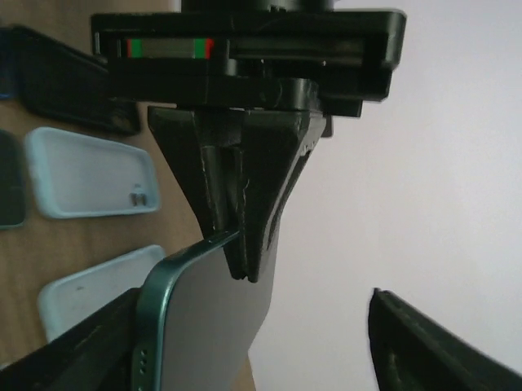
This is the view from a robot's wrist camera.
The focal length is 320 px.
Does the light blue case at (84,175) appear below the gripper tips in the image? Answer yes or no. no
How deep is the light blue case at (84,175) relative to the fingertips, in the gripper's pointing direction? 20.0 cm
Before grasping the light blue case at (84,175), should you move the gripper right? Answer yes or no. no
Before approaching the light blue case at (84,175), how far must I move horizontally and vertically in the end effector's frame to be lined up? left: 16.7 cm, then down: 3.6 cm
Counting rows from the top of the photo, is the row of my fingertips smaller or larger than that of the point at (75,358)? smaller
